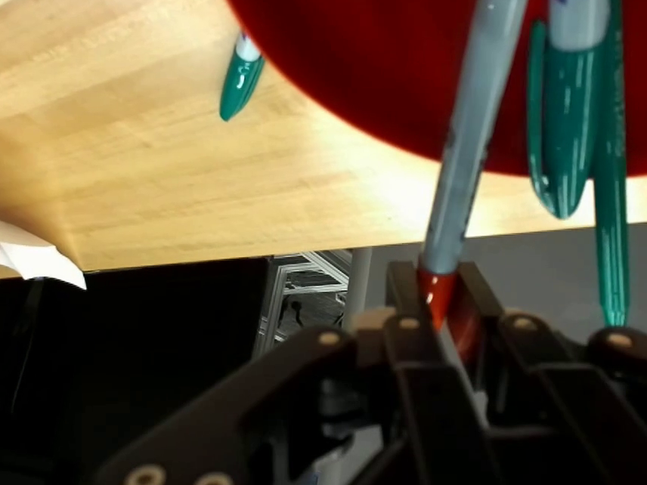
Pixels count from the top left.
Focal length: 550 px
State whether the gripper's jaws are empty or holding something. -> Holding something
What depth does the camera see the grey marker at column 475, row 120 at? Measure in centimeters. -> 12.3 centimetres
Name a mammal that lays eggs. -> The platypus is a mammal that lays eggs.
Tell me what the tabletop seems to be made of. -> It seems to be made of light-coloured wood.
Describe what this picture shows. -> A dark robotic gripper holds a grey pen with a red end near a light wooden surface, with a red round object and green-capped pens nearby.
